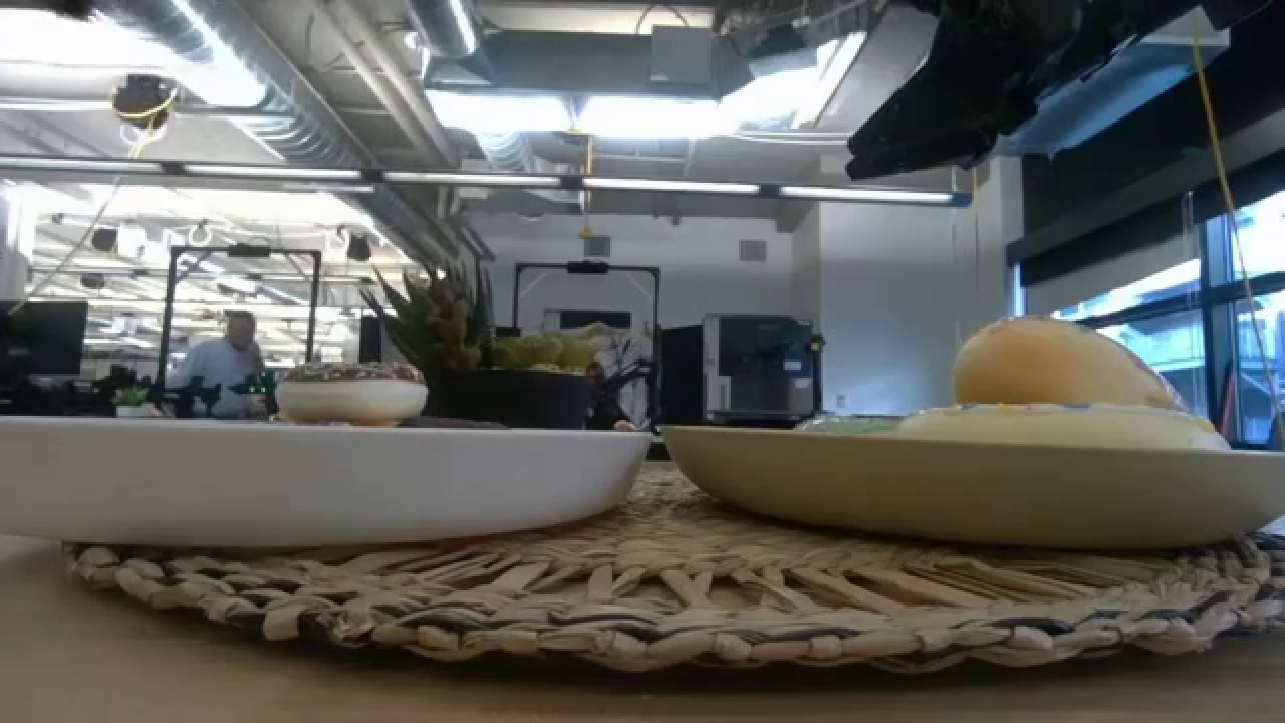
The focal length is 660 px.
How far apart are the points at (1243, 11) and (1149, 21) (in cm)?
4.9
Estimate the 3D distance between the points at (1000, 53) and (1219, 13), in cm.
14.7
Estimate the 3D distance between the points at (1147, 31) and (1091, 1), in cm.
4.0
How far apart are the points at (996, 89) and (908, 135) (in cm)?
4.6
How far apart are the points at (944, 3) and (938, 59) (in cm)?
7.5
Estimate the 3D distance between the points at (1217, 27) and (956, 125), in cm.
16.4
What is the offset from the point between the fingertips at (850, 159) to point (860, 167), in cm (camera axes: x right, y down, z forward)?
1.2, -0.1, 1.8
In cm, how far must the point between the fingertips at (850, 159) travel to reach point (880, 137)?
3.3
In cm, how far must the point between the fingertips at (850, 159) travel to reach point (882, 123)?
3.6
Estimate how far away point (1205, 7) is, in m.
0.361
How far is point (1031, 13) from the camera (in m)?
0.286
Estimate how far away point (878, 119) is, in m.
0.362
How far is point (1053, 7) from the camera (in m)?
0.283
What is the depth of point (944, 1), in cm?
38.7
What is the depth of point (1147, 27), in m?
0.344
